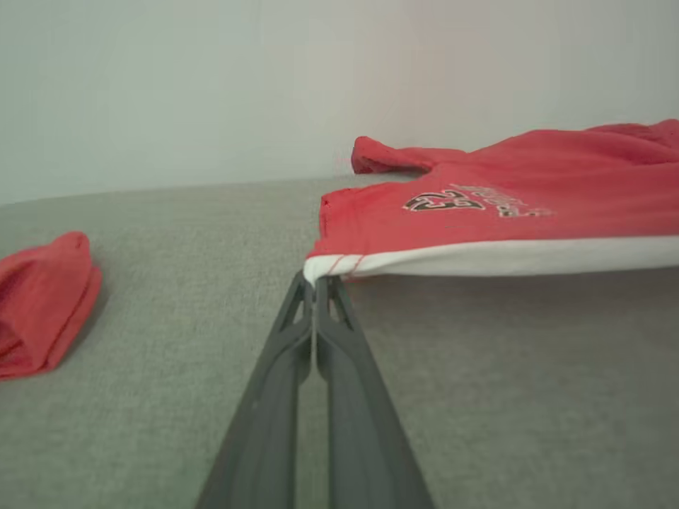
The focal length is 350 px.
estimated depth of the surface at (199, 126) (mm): 398
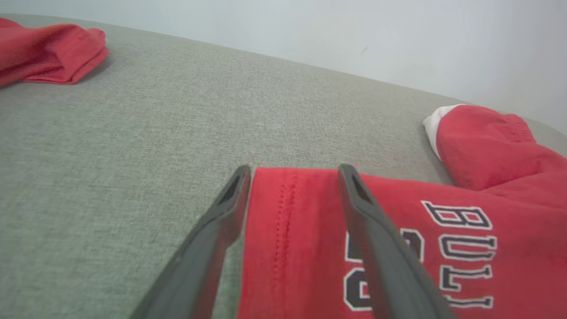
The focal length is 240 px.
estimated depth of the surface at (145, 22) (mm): 450
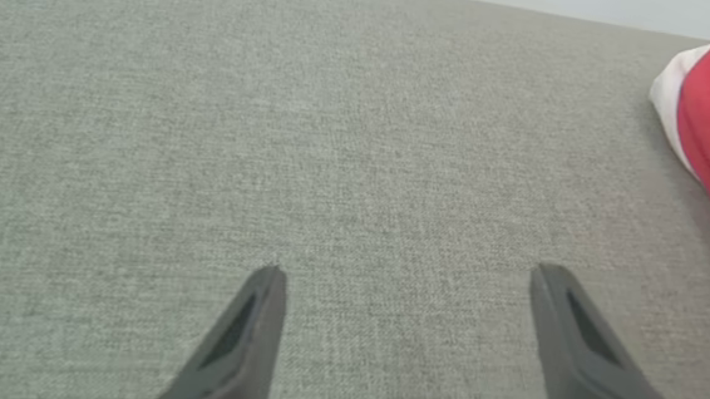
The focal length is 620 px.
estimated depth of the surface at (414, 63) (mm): 284
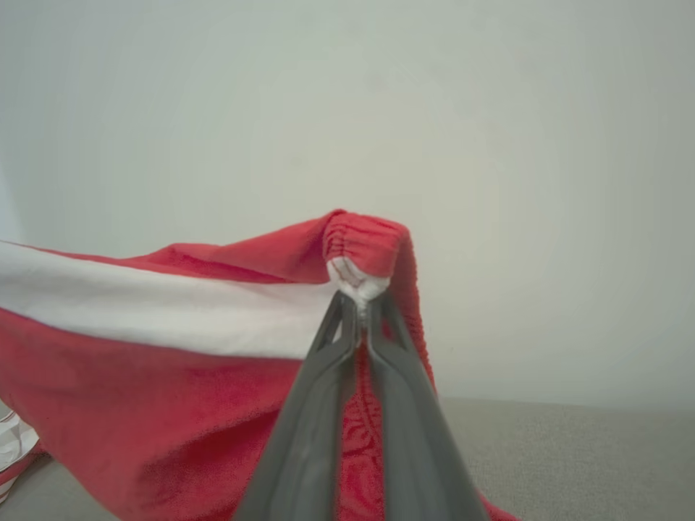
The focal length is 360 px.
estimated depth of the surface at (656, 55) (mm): 407
